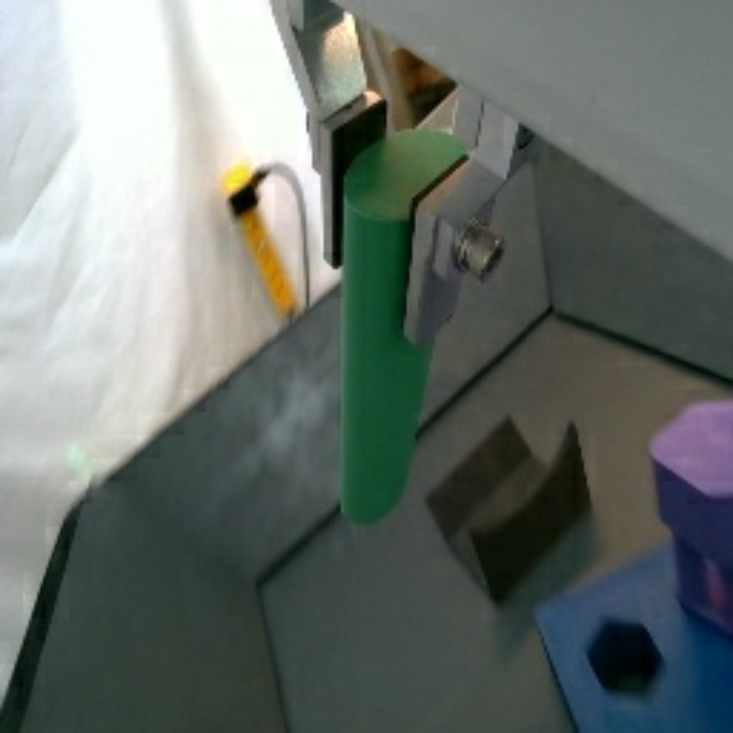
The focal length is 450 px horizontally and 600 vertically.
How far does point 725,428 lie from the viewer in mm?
240

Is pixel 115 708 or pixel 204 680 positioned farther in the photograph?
pixel 204 680

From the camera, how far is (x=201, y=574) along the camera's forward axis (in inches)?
21.08

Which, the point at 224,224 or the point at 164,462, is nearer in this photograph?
the point at 164,462

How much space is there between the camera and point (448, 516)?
0.475 metres

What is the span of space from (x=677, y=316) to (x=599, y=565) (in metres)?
0.244

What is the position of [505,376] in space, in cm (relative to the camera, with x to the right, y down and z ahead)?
(20.1, 0.7, 61.1)

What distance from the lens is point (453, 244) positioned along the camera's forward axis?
110mm

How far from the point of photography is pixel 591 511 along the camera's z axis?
42.2 centimetres

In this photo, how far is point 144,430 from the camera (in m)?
0.677

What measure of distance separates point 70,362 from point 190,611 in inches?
13.20

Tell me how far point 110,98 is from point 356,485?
0.602 m

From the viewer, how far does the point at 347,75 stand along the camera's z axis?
12.8 centimetres

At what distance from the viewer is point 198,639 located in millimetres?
456

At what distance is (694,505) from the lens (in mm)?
232

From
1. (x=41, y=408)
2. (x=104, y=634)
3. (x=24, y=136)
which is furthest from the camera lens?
(x=41, y=408)

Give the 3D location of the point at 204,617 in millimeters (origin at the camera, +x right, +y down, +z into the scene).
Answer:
(-167, 202, 484)

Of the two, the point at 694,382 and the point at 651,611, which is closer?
the point at 651,611

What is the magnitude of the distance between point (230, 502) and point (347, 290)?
1.641 ft

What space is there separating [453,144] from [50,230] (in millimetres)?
644

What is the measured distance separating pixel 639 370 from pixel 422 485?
268 mm

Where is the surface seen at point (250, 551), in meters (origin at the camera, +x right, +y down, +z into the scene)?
(-0.138, 0.175, 0.574)

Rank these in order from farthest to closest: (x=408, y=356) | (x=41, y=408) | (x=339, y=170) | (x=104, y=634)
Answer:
(x=41, y=408)
(x=104, y=634)
(x=408, y=356)
(x=339, y=170)
